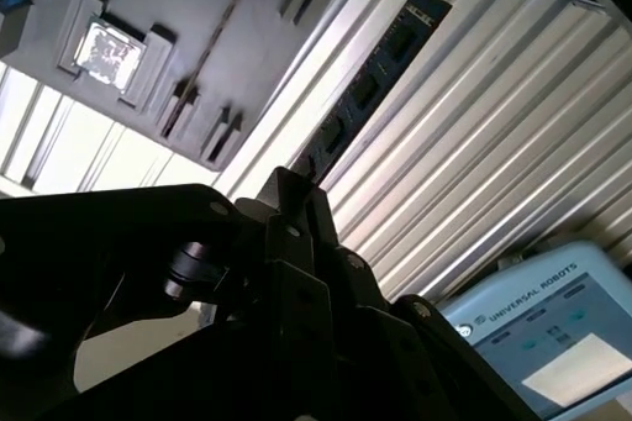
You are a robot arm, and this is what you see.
<question>Tell me if the square silver processor chip is wider than 50 mm. Reply YES or NO.</question>
<answer>NO</answer>
<question>Need depth of the square silver processor chip from the camera. Report lengths in millimeters.</question>
<answer>about 310 mm</answer>
